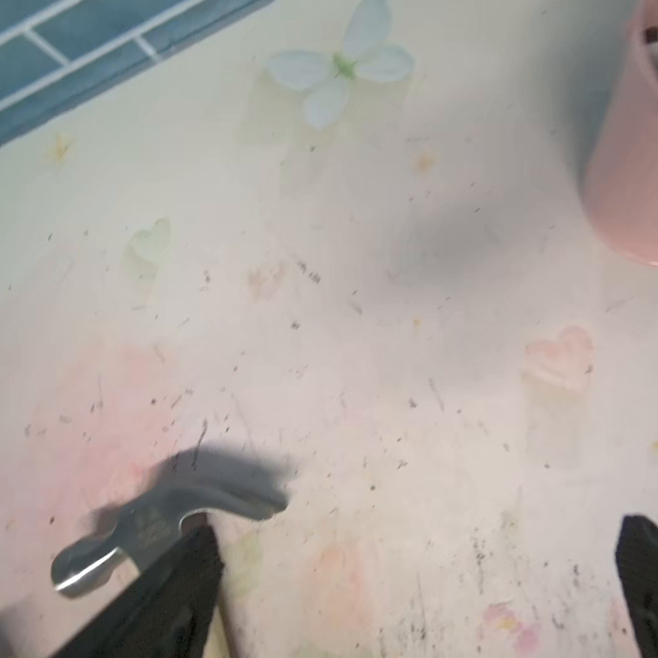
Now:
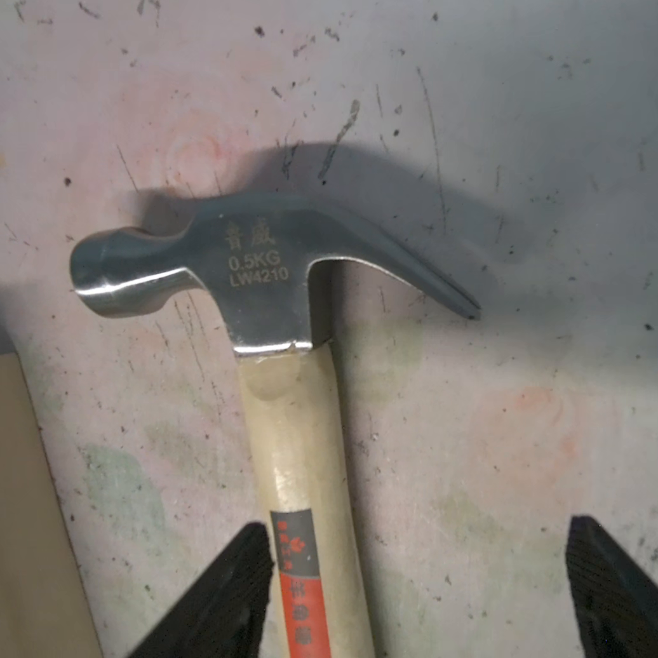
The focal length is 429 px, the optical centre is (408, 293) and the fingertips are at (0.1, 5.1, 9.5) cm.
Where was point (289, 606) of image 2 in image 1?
out of view
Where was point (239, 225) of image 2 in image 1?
[141, 512]
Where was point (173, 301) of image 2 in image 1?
[116, 572]
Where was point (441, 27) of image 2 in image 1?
[239, 372]
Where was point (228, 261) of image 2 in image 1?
[138, 535]
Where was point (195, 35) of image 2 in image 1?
[121, 413]
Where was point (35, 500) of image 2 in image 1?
out of view
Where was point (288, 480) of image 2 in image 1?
out of view
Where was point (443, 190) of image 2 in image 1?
[255, 451]
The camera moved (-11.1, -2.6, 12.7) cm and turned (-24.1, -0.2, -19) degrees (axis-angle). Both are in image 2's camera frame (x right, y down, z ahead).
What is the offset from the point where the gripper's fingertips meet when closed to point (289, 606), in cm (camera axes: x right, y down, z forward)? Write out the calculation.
In image 1: out of view, so can't triangulate
Depth ≈ 14.1 cm
Right of the camera ≈ -3.9 cm
Down from the camera ≈ 9.6 cm
From the fingertips = (right, down, depth) − fingertips = (-3.9, 9.6, 14.1) − (0.1, 5.1, 9.5) = (-4.0, 4.5, 4.6) cm
Between the fingers? no
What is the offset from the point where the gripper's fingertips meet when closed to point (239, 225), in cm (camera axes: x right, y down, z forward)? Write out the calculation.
In image 1: (141, 512)
Lens distortion: small
Corrected for the turn = (141, 512) rotated by (24.1, 0.2, 19) degrees = (138, 230)
Disparity in x = 138 − 239 = -101 px
Pixels from centre = 138 − 408 = -270 px
Depth = (focal length × move right − pixels from centre × move ahead) ÷ disparity = (429 × (-11.1) − (-270) × 12.7) ÷ (-101) = (-4761.9 − (-3429)) ÷ (-101) = -1332.9 ÷ (-101) = 13.2 cm
Right of the camera ≈ -5.2 cm
Down from the camera ≈ -1.9 cm
From the fingertips = (right, down, depth) − fingertips = (-5.2, -1.9, 13.2) − (0.1, 5.1, 9.5) = (-5.3, -7.0, 3.7) cm
Between the fingers? no
